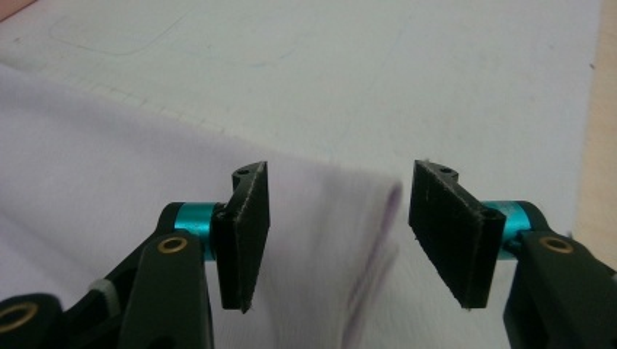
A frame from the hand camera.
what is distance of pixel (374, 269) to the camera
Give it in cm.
14.6 cm

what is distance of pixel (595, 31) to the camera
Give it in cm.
21.4 cm

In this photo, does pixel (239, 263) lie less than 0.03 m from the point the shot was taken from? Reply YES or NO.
NO

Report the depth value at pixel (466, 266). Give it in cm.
7.4 cm

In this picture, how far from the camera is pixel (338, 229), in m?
0.159 m

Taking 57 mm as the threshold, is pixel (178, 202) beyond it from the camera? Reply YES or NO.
YES

